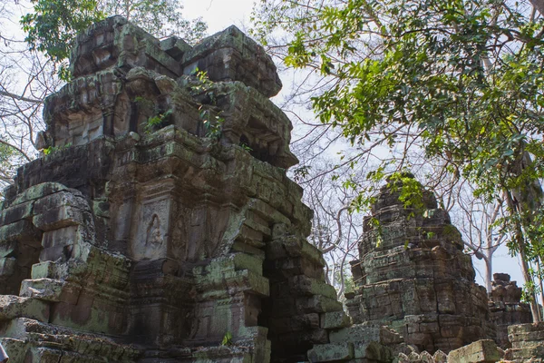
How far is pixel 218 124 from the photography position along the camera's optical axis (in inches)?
289

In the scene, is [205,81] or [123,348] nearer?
[123,348]

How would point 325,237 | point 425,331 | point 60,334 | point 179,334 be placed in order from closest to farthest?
point 60,334, point 179,334, point 425,331, point 325,237

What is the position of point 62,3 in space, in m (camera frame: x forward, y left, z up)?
(12.96, 4.99, 4.23)

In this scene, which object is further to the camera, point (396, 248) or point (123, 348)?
point (396, 248)

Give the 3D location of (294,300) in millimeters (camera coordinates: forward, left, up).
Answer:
(6730, -274, -1471)

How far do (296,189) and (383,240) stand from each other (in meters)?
5.80

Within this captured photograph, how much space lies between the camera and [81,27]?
13.0 metres

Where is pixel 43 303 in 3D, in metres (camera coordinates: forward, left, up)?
(5.43, 2.27, -1.21)

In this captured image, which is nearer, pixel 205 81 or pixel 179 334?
pixel 179 334

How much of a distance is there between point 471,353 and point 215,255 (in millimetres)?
3199

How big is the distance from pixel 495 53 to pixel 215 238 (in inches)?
156

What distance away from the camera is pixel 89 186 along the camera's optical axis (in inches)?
272

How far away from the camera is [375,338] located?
5.97m

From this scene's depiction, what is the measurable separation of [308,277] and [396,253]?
20.3 feet

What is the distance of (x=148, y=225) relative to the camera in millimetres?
6574

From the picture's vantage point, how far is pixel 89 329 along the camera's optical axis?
5.71 metres

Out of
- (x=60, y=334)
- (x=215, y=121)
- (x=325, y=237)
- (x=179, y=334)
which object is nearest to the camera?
(x=60, y=334)

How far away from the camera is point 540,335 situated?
8531 mm

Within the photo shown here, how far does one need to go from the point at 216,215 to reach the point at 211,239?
0.32 metres

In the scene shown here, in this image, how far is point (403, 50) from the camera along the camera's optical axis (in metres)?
5.99

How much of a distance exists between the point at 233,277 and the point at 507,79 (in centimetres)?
343

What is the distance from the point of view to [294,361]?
6402 millimetres
